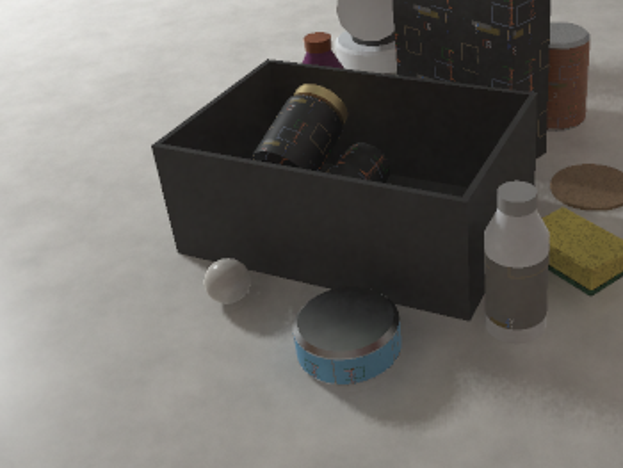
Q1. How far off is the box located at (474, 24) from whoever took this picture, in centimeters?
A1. 81.7

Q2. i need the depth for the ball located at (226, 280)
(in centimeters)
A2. 73.4

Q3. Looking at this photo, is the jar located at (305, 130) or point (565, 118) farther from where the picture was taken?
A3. point (565, 118)

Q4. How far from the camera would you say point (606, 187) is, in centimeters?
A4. 82.8

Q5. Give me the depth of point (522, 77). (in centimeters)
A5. 82.0

